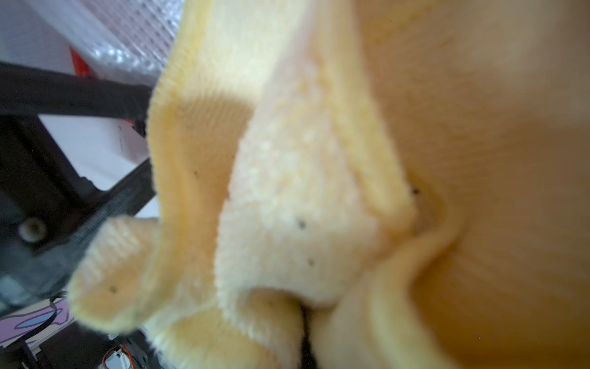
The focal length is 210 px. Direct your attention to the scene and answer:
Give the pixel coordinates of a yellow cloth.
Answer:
[297, 197]

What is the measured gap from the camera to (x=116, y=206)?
0.261ft

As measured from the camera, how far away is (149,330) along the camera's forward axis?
64 millimetres

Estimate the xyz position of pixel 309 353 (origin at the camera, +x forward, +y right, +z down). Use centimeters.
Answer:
(7.1, 0.8, 5.5)

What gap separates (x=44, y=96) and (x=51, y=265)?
5.2 cm

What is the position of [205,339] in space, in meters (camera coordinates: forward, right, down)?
(0.063, -0.025, 0.045)

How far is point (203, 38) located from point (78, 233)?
76mm

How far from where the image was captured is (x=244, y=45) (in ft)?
0.20

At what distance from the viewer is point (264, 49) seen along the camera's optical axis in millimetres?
61

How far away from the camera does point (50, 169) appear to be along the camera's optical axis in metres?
0.08

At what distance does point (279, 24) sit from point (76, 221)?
0.10 metres

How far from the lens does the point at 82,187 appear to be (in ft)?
0.29

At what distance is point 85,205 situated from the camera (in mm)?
85

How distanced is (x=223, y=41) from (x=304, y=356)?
0.325ft

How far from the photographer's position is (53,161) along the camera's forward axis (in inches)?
3.20
